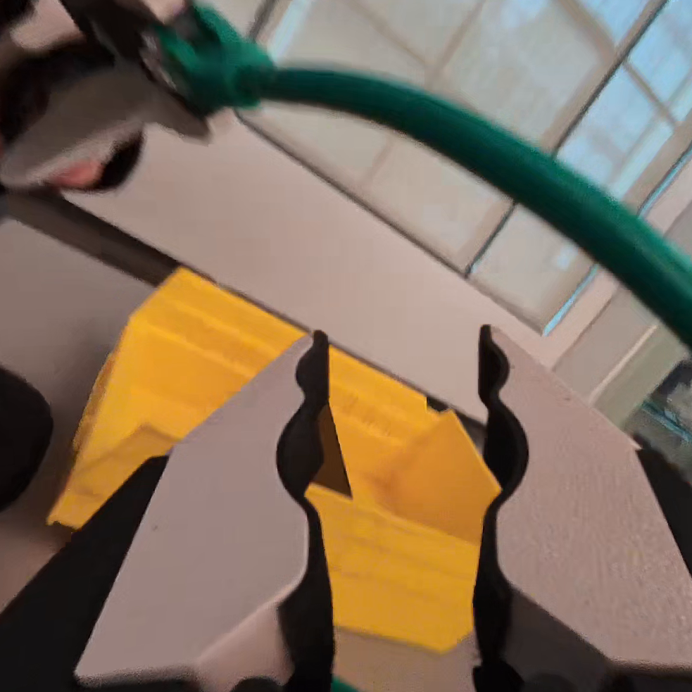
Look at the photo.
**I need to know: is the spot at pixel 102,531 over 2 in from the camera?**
yes

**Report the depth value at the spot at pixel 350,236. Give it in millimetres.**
That's 2971 mm.

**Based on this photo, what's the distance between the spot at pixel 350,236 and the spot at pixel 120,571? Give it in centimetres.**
Roughly 295.3 cm.

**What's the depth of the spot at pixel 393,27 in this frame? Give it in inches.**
About 105.5 in.

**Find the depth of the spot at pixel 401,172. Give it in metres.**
It's roughly 2.961 m from the lens.

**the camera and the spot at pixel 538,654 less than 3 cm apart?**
no

